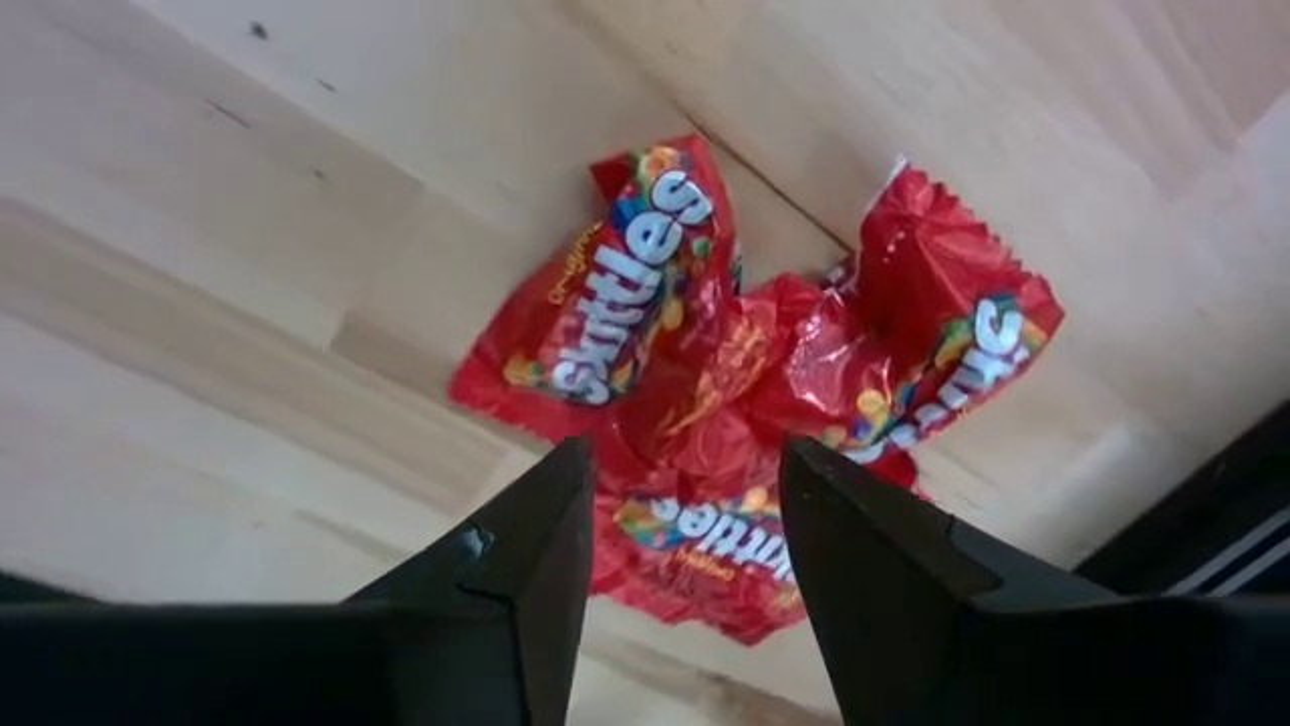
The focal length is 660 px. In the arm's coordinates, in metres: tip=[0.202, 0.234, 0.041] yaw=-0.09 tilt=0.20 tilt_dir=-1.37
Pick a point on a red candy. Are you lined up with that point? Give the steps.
Red candy: pixel (629, 355)
Spot straight below the gripper: (689, 394)
Error right in the image ≈ -0.011 m
Error up in the image ≈ 0.001 m
Image right, in the arm's axes = (cos(yaw), sin(yaw)) = (cos(-0.09), sin(-0.09)) = (0.996, -0.090)
Image up, in the arm's axes = (-sin(yaw), cos(yaw)) = (0.090, 0.996)
Move = error right · image right + error up · image up = -0.011 · (0.996, -0.090) + 0.001 · (0.090, 0.996) = (-0.011, 0.002) m
Target = tip + move = (0.202, 0.234) + (-0.011, 0.002) = (0.191, 0.236) m
Length of the move = √((-0.011)² + 0.002²) = 0.011 m
Lined up (within 0.02 m)? 0.011 < 0.02, so yes
